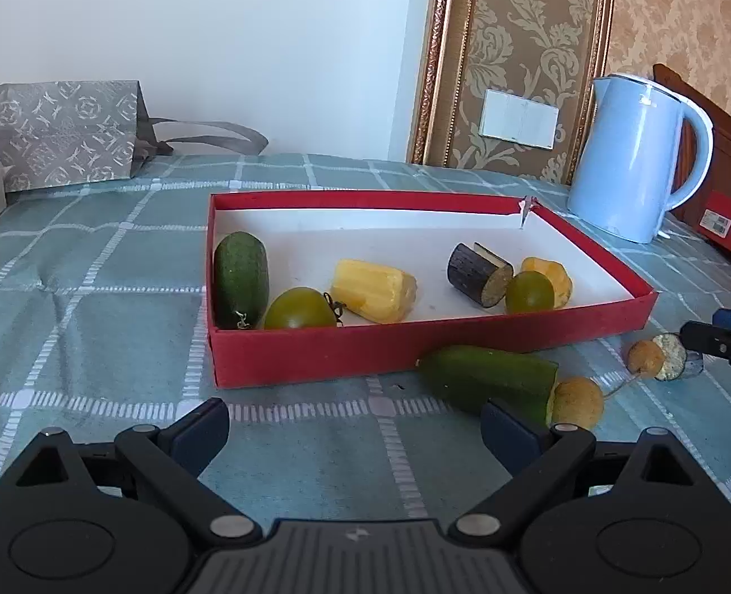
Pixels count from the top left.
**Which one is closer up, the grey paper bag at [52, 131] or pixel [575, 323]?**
pixel [575, 323]

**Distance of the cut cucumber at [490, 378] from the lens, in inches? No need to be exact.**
7

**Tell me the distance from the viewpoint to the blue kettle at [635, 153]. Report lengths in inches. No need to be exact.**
19

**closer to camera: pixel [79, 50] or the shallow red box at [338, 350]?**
shallow red box at [338, 350]

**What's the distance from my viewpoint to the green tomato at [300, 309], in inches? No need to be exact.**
8

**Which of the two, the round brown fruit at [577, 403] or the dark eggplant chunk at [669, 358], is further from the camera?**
dark eggplant chunk

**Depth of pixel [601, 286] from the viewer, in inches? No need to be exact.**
13

